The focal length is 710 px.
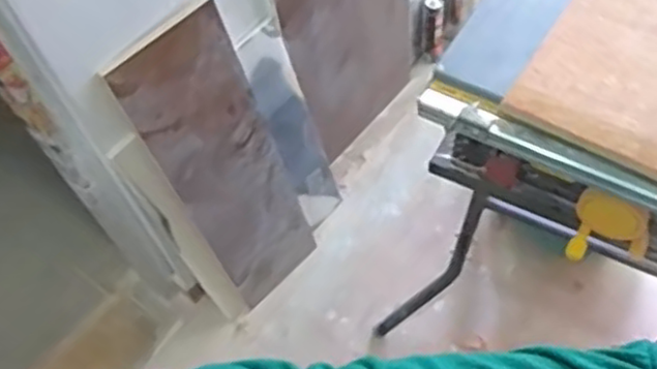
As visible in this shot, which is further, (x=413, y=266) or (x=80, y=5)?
(x=413, y=266)

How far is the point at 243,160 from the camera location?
4.658ft

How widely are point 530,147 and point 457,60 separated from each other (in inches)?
5.73

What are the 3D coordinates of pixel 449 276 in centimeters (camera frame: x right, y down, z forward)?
(25.7, 19.4, 147.7)

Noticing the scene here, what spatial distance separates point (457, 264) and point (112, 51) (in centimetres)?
78.2

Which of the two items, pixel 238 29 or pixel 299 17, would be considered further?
pixel 299 17

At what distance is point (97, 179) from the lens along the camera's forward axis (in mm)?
1293

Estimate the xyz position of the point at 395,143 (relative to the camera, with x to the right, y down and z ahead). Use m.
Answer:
(0.180, -0.107, 1.852)

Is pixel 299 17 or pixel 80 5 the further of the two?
pixel 299 17

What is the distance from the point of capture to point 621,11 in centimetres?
87.2

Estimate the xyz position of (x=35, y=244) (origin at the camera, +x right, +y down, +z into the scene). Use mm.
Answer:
(-733, 154, 1911)

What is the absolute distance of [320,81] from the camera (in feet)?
5.220

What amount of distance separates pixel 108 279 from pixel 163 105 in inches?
29.76

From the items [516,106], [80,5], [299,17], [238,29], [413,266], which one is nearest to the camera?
[516,106]

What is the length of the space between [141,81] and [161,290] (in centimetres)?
63.5

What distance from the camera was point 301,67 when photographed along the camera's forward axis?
1.523 metres

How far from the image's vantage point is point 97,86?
1.133 m

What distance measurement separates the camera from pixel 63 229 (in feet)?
6.317

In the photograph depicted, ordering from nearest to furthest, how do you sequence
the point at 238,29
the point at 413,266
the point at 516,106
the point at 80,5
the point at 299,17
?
the point at 516,106 → the point at 80,5 → the point at 238,29 → the point at 299,17 → the point at 413,266

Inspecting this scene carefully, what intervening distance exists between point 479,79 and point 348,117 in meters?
0.978

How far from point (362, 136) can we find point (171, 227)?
0.671 m

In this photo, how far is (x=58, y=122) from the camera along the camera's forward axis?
3.810ft

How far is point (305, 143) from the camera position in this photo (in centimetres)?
154.3
